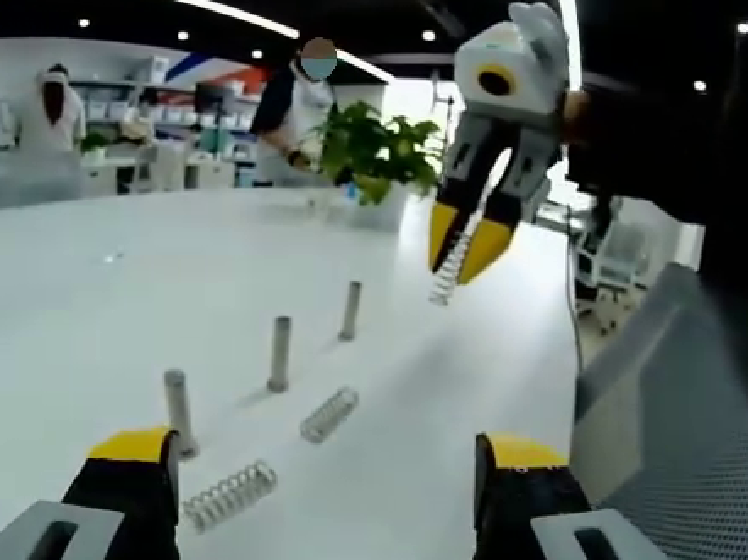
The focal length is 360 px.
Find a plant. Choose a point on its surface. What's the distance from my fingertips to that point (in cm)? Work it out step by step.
Where the fingertips would meet: at (346, 436), depth ≈ 11.6 cm
Plant: at (379, 153), depth ≈ 86.9 cm
Ahead = object depth − fingertip depth = 86.9 − 11.6 = 75.3 cm
Right of the fingertips ≈ 10.7 cm
Down from the fingertips ≈ -35.1 cm
Straight-line distance = √(ahead² + right² + down²) = √(75.3² + 10.7² + (-35.1)²) = 83.8 cm
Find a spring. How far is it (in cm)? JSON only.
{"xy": [315, 428], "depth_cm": 21.9}
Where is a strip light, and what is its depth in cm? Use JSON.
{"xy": [364, 65], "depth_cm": 490.2}
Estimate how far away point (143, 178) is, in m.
2.54
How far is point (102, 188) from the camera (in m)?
2.30
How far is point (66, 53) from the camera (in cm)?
293.2
